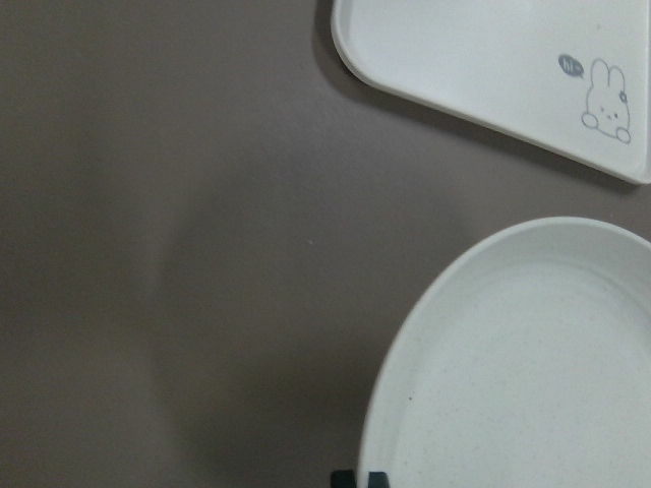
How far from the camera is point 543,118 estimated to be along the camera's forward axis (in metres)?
0.344

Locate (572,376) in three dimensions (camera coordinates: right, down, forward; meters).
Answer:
(0.104, 0.055, 0.200)

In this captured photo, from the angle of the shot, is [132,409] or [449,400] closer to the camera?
[449,400]

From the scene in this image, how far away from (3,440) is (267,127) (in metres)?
0.183

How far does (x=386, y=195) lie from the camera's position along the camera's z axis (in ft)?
0.917

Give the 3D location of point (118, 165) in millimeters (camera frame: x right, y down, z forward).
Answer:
(-95, -38, 217)

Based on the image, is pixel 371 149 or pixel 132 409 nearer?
pixel 132 409

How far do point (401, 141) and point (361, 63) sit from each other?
0.051 metres

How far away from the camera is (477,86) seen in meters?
0.318

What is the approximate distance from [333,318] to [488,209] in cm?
13.4

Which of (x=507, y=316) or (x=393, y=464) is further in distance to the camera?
(x=507, y=316)

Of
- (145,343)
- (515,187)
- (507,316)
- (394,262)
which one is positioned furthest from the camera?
(515,187)

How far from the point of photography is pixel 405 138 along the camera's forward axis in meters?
0.289

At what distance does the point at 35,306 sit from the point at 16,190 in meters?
0.050

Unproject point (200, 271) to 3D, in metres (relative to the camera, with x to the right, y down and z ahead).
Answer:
(-0.061, 0.012, 0.229)

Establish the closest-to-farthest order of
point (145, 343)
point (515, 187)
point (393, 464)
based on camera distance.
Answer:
point (393, 464) < point (145, 343) < point (515, 187)

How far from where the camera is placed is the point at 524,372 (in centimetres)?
19.2

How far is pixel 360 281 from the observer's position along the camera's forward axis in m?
0.267

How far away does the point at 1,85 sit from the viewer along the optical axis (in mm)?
200

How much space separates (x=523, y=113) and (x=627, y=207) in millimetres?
127

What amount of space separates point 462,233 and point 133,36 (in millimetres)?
215

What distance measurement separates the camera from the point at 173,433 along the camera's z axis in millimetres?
217

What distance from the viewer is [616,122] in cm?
38.3
